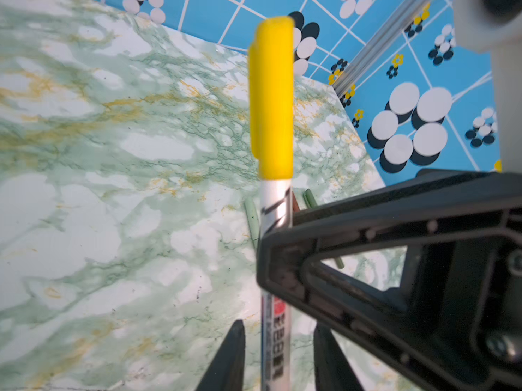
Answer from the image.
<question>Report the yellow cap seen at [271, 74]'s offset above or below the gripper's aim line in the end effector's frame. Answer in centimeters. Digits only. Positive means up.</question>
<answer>8.7</answer>
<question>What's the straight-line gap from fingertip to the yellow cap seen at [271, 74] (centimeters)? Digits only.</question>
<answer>8.8</answer>
